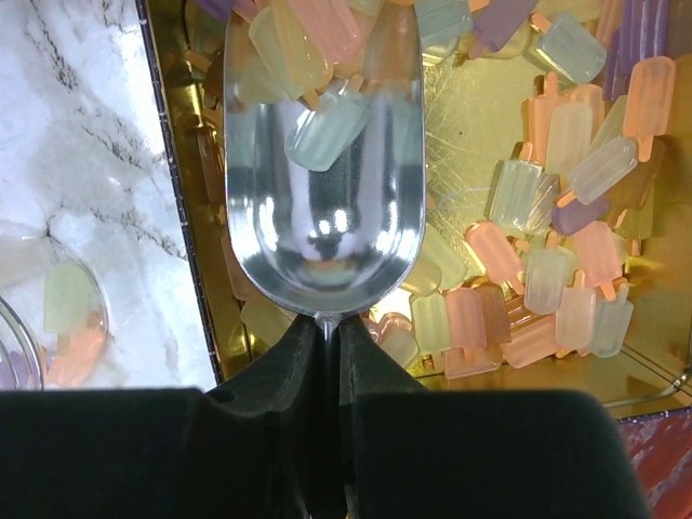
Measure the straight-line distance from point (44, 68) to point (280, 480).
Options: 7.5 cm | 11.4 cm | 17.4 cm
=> 17.4 cm
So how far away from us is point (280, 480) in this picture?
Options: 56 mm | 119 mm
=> 56 mm
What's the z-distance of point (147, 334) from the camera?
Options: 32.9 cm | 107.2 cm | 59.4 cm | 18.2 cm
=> 18.2 cm
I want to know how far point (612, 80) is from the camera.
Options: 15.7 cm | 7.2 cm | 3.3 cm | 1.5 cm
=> 15.7 cm
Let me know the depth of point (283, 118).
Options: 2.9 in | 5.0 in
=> 5.0 in
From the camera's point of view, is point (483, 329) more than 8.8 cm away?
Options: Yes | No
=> Yes
